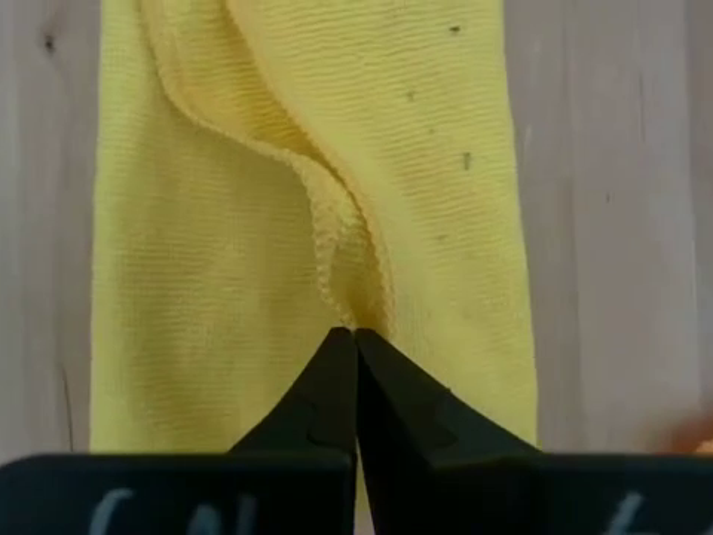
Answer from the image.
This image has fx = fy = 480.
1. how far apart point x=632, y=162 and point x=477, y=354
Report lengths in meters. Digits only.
0.089
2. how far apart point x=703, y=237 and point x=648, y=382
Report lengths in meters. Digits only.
0.055
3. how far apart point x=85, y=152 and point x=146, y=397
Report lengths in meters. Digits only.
0.071
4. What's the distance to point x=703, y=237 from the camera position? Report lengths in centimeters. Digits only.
17.9
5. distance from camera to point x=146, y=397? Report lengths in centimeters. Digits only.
12.4
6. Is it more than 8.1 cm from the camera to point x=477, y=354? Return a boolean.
true
